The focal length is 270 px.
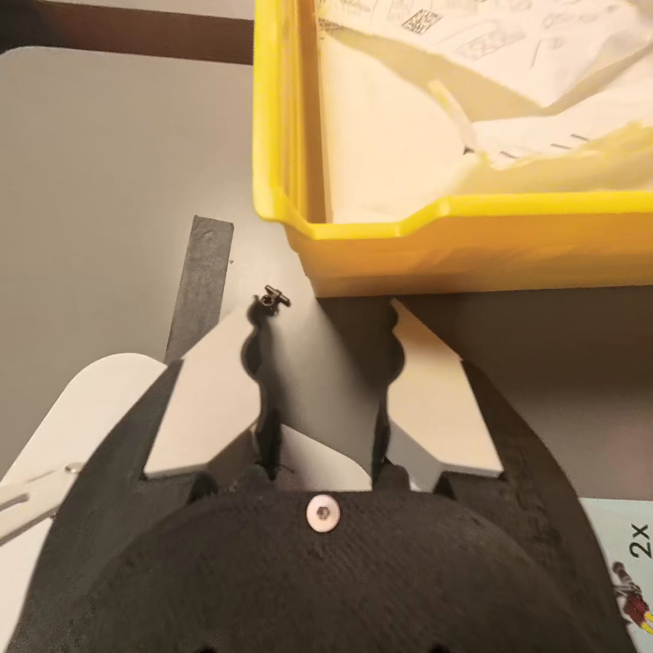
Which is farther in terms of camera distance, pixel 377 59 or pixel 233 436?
pixel 377 59

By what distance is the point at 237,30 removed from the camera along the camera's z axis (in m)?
0.187

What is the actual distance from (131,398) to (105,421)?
0.049 ft

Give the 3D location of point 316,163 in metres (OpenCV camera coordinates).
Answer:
(-0.004, -0.062, 0.105)

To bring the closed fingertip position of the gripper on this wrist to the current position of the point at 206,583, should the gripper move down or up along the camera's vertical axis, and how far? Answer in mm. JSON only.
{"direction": "down", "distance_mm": 54}

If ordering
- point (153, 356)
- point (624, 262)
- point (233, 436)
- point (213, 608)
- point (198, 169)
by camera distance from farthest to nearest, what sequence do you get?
point (198, 169), point (153, 356), point (624, 262), point (233, 436), point (213, 608)

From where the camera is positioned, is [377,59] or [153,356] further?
[153,356]

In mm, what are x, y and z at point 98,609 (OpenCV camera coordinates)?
(-33, 41, 40)

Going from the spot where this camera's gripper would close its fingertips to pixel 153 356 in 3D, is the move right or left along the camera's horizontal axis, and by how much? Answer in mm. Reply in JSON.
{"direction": "left", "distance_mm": 90}

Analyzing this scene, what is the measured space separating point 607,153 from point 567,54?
0.044 meters

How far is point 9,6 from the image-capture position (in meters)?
0.193

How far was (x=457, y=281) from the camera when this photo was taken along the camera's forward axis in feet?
0.401

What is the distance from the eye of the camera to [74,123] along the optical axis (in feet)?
0.574

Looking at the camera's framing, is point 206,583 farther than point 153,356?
No

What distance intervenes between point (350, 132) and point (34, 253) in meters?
0.183

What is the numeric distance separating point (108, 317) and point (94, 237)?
5.0cm

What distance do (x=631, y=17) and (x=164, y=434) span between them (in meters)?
0.204

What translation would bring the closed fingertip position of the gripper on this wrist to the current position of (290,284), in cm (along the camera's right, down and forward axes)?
(-2.0, -0.9, 0.3)

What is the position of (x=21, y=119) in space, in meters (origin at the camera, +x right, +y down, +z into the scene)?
(-0.194, -0.132, 0.174)

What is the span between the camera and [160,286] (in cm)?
15.2

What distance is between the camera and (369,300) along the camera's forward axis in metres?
0.154

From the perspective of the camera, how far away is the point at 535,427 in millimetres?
141

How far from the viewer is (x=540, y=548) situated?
4.9 cm

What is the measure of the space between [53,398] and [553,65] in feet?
0.818

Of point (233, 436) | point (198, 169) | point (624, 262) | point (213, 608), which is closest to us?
point (213, 608)

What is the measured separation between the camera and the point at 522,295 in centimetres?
15.7

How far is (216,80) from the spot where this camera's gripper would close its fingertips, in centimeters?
17.3
